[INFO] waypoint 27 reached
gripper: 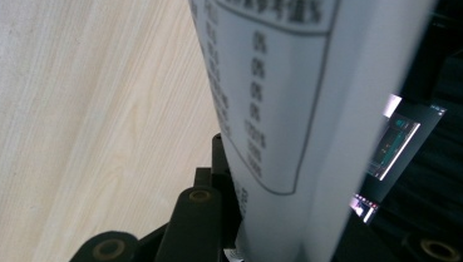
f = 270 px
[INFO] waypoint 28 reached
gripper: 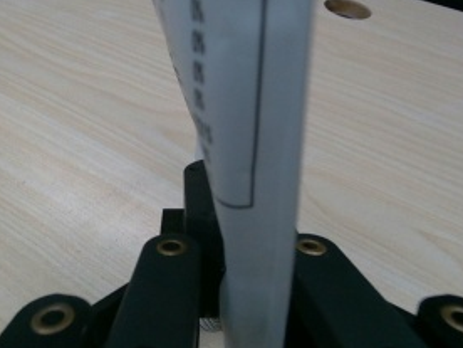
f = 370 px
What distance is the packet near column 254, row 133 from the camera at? 0.047 meters
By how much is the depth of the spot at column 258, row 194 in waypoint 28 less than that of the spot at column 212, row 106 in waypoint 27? 0.359 meters
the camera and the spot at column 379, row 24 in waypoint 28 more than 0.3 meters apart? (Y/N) Y
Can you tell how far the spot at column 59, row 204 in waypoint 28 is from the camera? 0.182 meters
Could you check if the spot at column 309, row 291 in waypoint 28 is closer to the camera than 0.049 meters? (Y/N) N
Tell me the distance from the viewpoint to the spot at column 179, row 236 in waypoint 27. 0.062 meters
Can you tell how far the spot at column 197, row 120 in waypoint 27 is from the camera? 0.388 meters
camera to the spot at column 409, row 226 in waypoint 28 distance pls 0.211 meters
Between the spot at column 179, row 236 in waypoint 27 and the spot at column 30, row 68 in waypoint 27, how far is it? 0.164 meters
